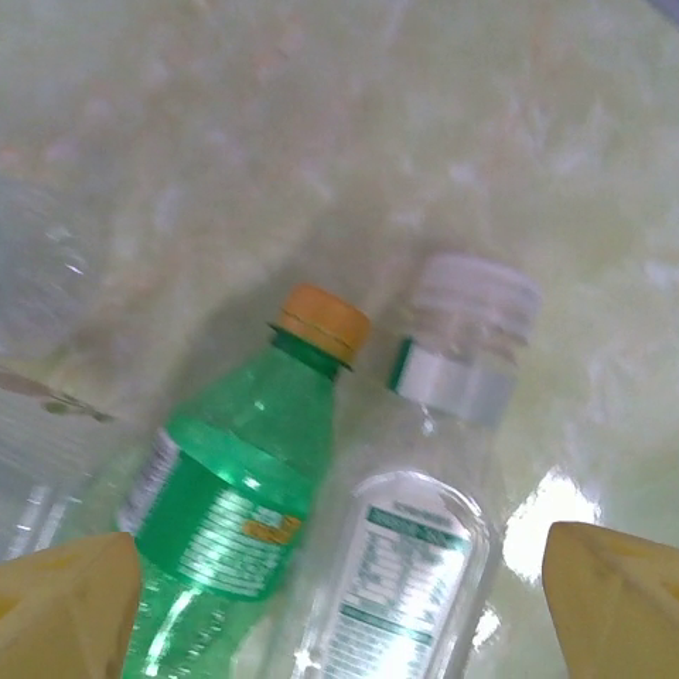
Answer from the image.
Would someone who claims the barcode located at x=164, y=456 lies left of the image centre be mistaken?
no

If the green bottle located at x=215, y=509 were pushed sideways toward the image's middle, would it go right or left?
right

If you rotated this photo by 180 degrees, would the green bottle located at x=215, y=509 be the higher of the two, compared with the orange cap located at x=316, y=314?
yes

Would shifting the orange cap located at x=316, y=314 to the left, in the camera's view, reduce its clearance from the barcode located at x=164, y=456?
yes

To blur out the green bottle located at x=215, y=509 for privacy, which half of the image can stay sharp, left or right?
right

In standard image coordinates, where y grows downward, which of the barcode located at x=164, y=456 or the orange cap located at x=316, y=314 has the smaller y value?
the orange cap

